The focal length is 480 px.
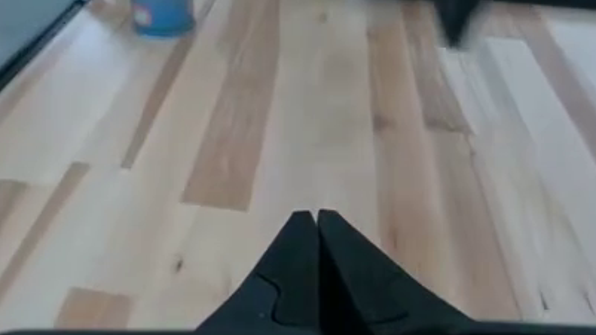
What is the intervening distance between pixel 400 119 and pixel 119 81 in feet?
0.809

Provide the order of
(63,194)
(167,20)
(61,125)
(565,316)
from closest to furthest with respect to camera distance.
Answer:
(565,316)
(63,194)
(61,125)
(167,20)

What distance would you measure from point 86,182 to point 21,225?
1.98 inches

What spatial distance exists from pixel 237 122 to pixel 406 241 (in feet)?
0.533

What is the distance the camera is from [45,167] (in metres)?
0.330

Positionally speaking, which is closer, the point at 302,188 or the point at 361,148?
the point at 302,188

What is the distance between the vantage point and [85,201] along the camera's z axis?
311 millimetres

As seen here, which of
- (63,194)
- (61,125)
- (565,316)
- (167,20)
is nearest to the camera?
(565,316)

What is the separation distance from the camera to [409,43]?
1.677ft

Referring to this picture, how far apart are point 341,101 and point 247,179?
0.127 meters

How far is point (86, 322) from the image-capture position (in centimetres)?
24.9

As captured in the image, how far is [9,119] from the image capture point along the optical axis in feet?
1.196

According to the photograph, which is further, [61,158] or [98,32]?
[98,32]

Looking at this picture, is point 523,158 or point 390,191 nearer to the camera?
point 390,191

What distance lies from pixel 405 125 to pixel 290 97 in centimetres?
10.0

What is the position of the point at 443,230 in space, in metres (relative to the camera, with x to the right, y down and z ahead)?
(0.094, 0.040, 0.323)

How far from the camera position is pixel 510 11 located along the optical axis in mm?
588

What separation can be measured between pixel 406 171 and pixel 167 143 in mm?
180

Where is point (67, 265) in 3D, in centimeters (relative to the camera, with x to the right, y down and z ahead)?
(-13.5, 5.7, 27.3)

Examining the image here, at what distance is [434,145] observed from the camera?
0.389m

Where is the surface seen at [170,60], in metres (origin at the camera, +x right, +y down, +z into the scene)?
(-0.122, -0.102, 0.449)

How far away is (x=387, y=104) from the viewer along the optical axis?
424 millimetres

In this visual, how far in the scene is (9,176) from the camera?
1.051ft
